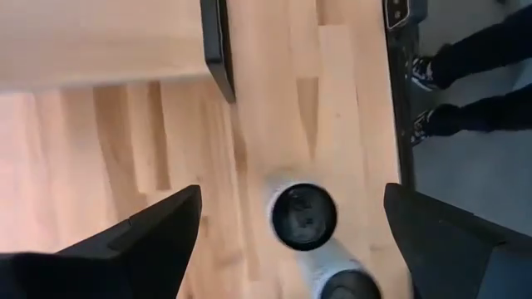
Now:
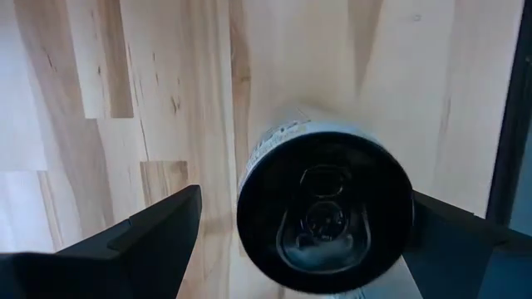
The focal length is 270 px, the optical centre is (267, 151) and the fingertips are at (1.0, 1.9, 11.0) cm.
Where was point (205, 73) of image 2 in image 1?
[218, 159]
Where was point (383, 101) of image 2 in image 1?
[328, 163]
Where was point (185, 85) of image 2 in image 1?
[205, 168]
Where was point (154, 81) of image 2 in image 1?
[185, 166]
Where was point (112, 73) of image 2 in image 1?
[158, 163]
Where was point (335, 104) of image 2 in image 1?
[300, 168]
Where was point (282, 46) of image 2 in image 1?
[264, 139]
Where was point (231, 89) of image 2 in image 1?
[235, 167]
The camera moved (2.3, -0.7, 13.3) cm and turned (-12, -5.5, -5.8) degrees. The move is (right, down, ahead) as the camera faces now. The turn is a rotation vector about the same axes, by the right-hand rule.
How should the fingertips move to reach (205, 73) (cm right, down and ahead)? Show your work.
Same point in image 1: (218, 159)
Lens distortion: small
Without the rotation = (218, 159) rotated by (12, 5.5, 5.8) degrees = (246, 98)
Disparity in x = 246 - 205 = 41 px
Pixels from centre = 246 - 267 = -21 px
Depth = (focal length · move right - pixels from centre · move ahead) / disparity = (270 · 2.3 - (-21) · 13.3) / 41 = (621 - (-279.3)) / 41 = 900.3 / 41 = 22.0 cm
Right of the camera = (x - centre x) · depth / focal length = (205 - 267) · 22.0 / 270 = -5.1 cm
Down from the camera = (y - centre y) · depth / focal length = (73 - 151) · 22.0 / 270 = -6.4 cm
From the fingertips = (right, down, depth) - fingertips = (-5.1, -6.4, 22.0) - (1.0, 1.9, 11.0) = (-6.1, -8.3, 11.0) cm
Would the fingertips close on that exact spot? no
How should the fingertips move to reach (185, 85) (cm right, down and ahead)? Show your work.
Same point in image 1: (205, 168)
Lens distortion: small
Without the rotation = (205, 168) rotated by (12, 5.5, 5.8) degrees = (233, 106)
Disparity in x = 233 - 185 = 48 px
Pixels from centre = 233 - 267 = -34 px
Depth = (focal length · move right - pixels from centre · move ahead) / disparity = (270 · 2.3 - (-34) · 13.3) / 48 = (621 - (-452.2)) / 48 = 1073.2 / 48 = 22.4 cm
Right of the camera = (x - centre x) · depth / focal length = (185 - 267) · 22.4 / 270 = -6.8 cm
Down from the camera = (y - centre y) · depth / focal length = (85 - 151) · 22.4 / 270 = -5.5 cm
From the fingertips = (right, down, depth) - fingertips = (-6.8, -5.5, 22.4) - (1.0, 1.9, 11.0) = (-7.8, -7.4, 11.4) cm
Would the fingertips close on that exact spot? no
